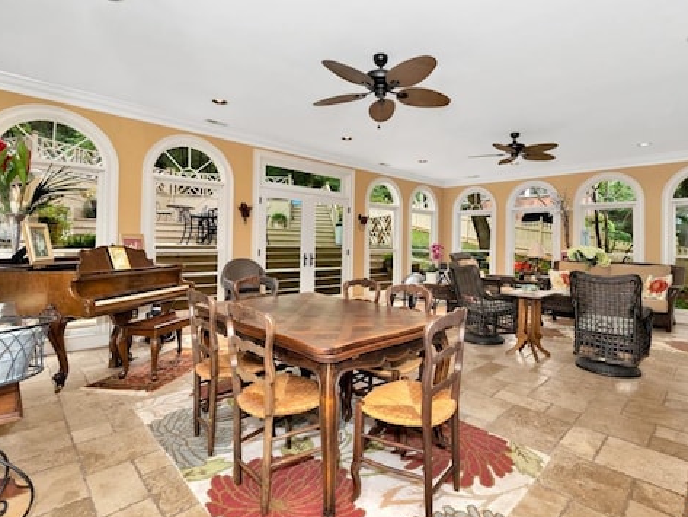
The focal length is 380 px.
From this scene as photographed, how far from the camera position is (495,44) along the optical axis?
2766 mm

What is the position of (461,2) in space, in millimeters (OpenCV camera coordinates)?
(766, -1651, 2284)

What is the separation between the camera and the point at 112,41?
3.09 m

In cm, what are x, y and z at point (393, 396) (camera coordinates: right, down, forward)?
(26, 68, 190)

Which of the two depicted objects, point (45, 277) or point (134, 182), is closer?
point (45, 277)

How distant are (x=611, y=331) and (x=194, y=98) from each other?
490cm

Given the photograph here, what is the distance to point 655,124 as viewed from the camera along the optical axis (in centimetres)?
435

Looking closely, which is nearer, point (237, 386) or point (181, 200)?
point (237, 386)

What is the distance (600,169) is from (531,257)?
6.49 ft

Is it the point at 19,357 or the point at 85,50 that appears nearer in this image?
the point at 19,357

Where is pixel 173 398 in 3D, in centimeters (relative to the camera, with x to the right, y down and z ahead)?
(-132, 109, 316)

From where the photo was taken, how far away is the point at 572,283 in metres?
3.51

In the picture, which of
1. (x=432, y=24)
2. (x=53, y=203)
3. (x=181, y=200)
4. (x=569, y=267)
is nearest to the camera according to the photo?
(x=432, y=24)

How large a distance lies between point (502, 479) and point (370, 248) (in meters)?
5.76

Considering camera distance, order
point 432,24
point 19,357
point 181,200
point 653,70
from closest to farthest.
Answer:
1. point 19,357
2. point 432,24
3. point 653,70
4. point 181,200

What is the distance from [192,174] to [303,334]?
4.04 metres

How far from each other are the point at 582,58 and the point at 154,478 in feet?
13.7

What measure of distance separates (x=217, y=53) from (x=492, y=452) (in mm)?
3589

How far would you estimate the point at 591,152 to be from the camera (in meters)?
5.71

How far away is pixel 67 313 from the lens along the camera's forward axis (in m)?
2.90

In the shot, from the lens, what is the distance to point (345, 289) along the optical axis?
3.17 metres

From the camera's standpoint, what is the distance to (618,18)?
2.35m

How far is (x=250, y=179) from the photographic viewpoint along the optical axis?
5.66m
